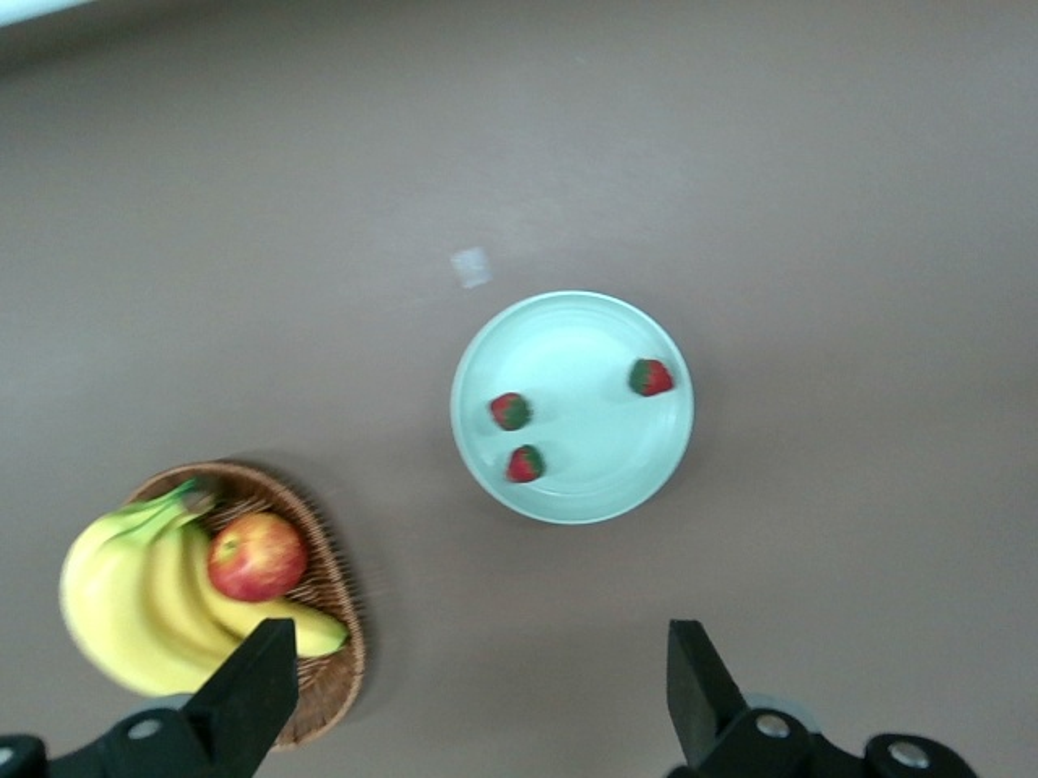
Question: How wide is the mint-green plate, so I know how far to open the claw in metres?
Answer: 0.201m

Question: What depth does the camera see the brown wicker basket at in metres?
Answer: 0.544m

Question: Distance, the small red strawberry at (651, 380) to the brown wicker basket at (250, 487) in metres?
Answer: 0.354m

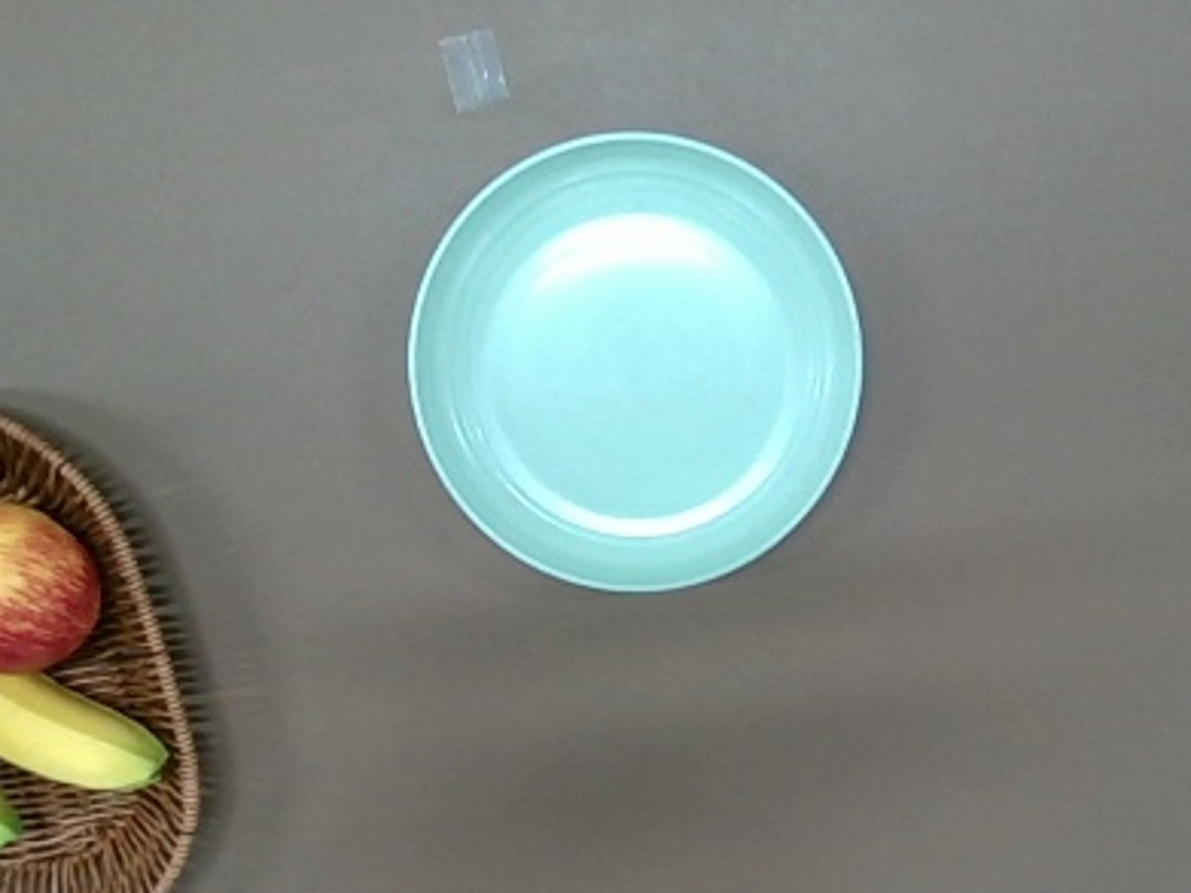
Question: What depth does the camera see the brown wicker basket at in metres?
Answer: 0.586m

Question: Distance, the mint-green plate at (638, 361) to the brown wicker basket at (89, 864) in metres?
Answer: 0.368m

